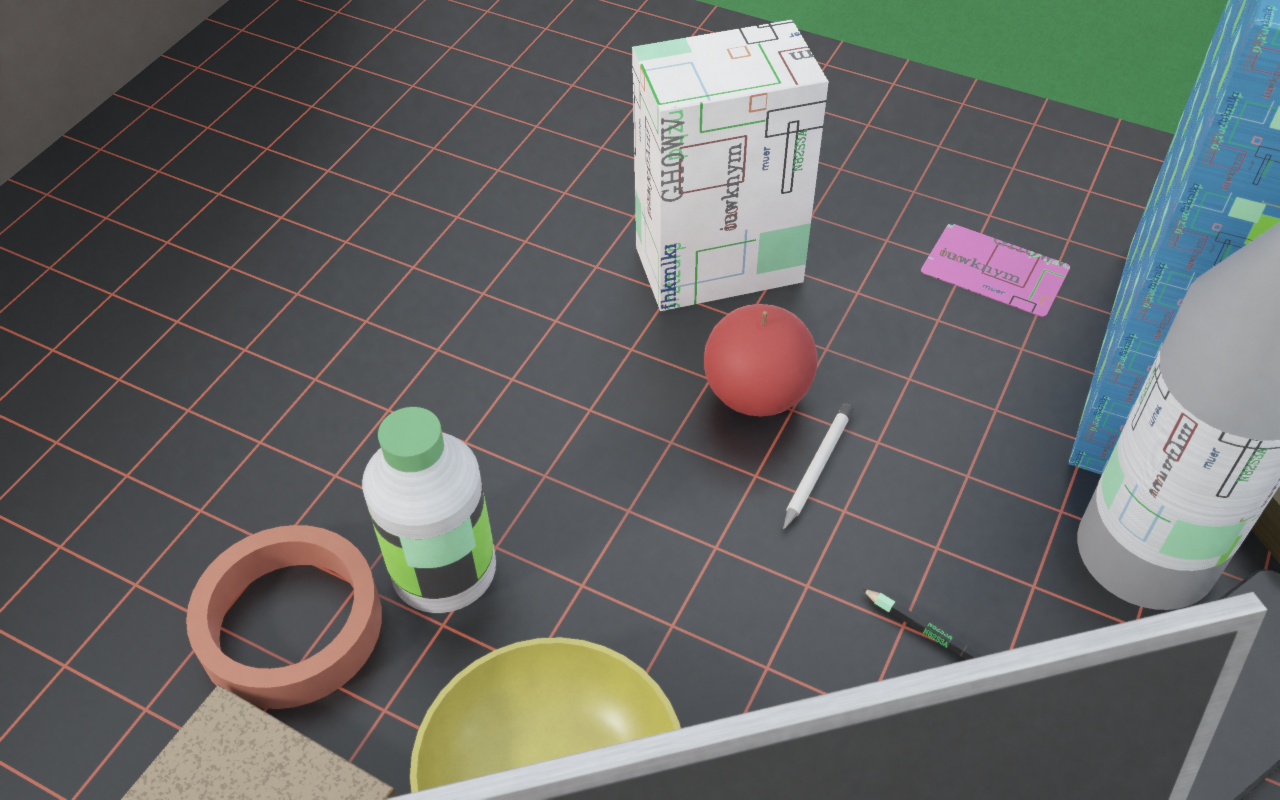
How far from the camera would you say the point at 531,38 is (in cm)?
101.3

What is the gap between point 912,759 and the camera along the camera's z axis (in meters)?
0.431

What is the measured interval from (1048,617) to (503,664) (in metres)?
0.291

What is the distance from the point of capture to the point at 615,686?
63.3 centimetres

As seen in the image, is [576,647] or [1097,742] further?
[576,647]

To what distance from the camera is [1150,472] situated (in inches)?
24.20

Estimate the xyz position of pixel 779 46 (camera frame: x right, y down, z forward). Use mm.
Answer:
(81, -204, 732)

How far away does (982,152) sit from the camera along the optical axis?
918mm

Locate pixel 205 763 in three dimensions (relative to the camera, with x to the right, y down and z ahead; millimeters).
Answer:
(-209, 175, 608)

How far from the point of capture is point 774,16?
230.3cm

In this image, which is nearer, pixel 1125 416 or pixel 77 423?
pixel 1125 416

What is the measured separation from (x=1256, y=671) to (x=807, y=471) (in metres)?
0.254

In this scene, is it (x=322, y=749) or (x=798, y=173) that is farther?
(x=798, y=173)

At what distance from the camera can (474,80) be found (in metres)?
0.979

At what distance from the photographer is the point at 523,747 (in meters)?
0.631

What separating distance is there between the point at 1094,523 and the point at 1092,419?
0.204 feet

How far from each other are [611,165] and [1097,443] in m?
0.393

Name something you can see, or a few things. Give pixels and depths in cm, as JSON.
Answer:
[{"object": "box", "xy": [725, 161], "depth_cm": 73.8}, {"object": "card", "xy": [996, 269], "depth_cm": 84.2}]
